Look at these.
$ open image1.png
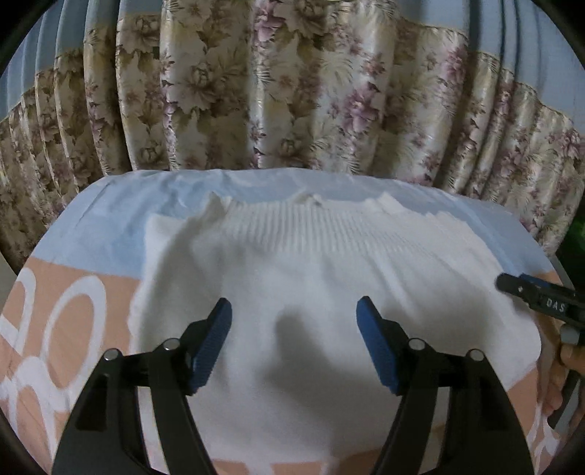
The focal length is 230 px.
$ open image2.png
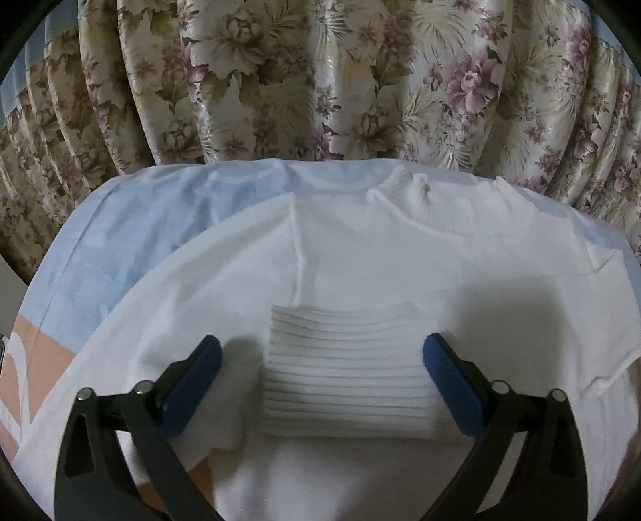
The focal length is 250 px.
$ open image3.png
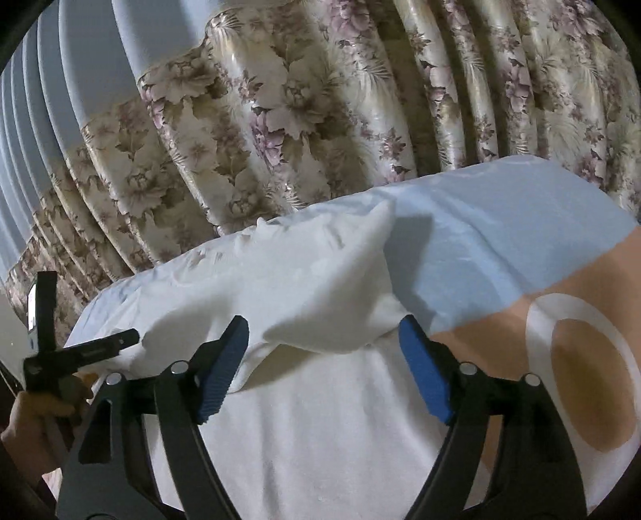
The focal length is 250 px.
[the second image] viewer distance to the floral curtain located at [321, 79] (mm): 332
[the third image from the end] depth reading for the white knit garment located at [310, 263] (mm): 215
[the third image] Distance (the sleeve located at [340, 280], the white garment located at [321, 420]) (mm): 99
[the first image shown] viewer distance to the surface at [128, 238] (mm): 224
